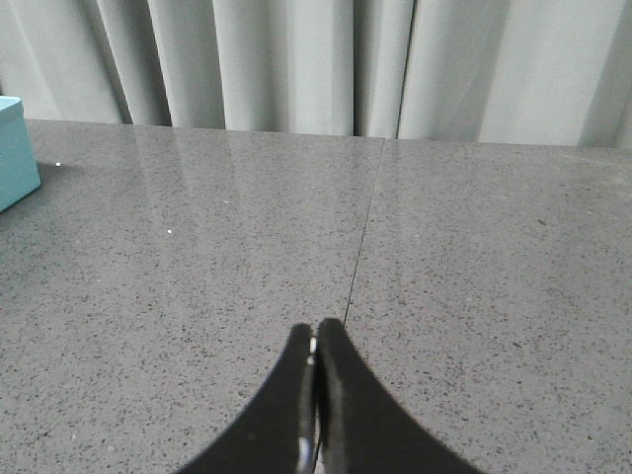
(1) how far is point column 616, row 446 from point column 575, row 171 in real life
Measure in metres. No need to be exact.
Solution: 0.37 metres
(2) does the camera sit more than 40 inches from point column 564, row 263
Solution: No
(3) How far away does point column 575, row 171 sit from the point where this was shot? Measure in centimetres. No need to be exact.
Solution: 57 centimetres
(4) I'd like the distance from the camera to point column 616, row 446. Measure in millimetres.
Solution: 280 millimetres
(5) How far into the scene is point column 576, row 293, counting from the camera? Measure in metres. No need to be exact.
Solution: 0.39 metres
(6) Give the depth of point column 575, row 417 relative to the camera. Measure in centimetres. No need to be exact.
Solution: 30 centimetres
